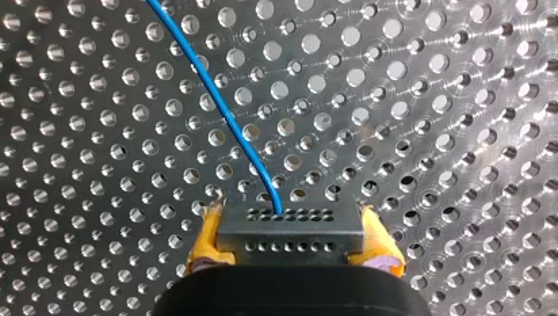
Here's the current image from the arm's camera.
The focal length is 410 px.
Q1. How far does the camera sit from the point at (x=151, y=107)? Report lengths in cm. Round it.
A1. Maybe 23cm.

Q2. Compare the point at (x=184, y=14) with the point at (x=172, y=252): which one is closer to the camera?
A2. the point at (x=184, y=14)

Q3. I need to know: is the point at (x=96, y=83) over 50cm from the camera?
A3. No

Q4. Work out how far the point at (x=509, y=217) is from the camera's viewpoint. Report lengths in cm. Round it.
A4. The depth is 22cm.

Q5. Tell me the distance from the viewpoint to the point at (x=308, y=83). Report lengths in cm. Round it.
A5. 21cm.

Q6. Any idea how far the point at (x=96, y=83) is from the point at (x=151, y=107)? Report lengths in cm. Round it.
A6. It comes to 3cm.

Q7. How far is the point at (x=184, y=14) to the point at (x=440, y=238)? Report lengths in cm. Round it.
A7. Somewhere around 18cm.

